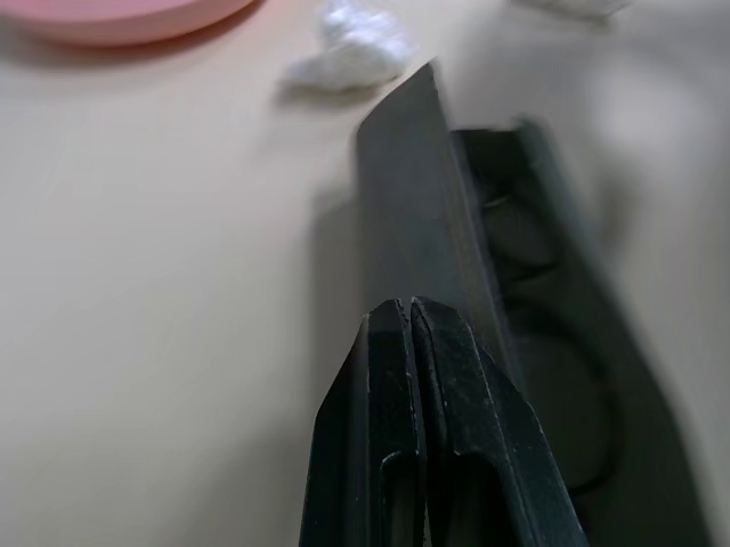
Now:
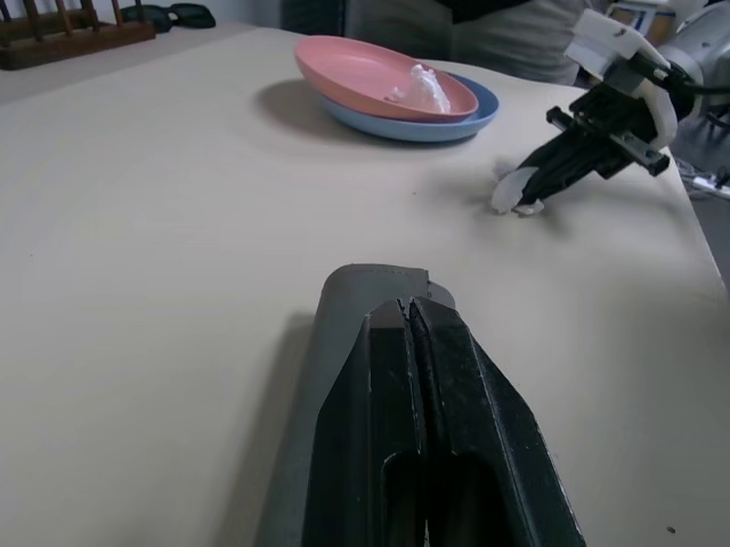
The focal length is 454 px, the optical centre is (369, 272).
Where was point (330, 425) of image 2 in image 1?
on the gripper
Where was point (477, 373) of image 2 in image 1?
on the gripper
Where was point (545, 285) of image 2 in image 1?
[651, 103]
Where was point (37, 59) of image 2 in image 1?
out of view
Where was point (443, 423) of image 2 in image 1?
on the gripper
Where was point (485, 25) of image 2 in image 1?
out of view
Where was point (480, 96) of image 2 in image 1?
out of view
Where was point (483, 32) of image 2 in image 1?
out of view
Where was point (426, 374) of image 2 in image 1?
on the gripper
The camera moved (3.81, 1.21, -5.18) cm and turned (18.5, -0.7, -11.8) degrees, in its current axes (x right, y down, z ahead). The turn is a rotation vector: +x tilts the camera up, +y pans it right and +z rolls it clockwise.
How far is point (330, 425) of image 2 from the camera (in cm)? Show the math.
Same point in image 1: it moves with the camera, so can't triangulate
Depth ≈ 6.3 cm
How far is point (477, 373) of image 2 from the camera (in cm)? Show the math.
Same point in image 1: it moves with the camera, so can't triangulate
Depth ≈ 6.6 cm
